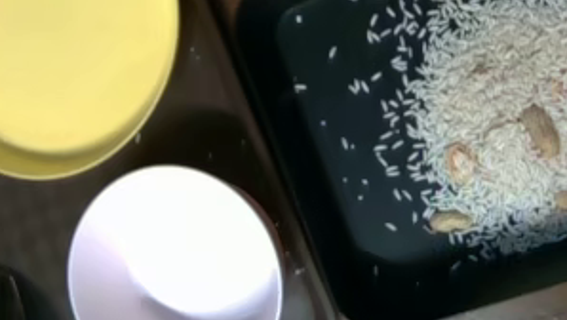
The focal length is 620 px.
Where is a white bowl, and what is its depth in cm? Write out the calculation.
Pixel: (175, 271)
Edge pixels: (69, 283), (280, 283)
Apparent size = 280 - 69 = 211 px
True size: about 11.5 cm
Depth = focal length * true size / apparent size = 620 * 11.5 / 211 = 33.8 cm
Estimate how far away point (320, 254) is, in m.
0.33
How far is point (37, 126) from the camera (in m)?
0.39
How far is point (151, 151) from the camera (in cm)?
37.1
